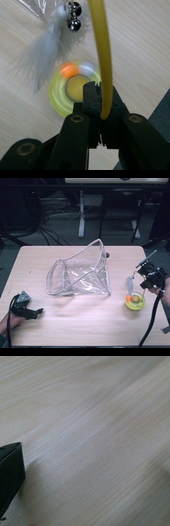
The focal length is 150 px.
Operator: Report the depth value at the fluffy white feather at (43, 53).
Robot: 0.265 m
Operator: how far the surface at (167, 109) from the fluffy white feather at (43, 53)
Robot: 1.003 m
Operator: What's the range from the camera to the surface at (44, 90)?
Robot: 0.269 m
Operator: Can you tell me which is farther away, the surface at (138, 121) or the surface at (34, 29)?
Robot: the surface at (34, 29)
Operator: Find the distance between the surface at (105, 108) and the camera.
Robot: 0.077 m
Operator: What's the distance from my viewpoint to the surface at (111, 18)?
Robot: 0.281 m
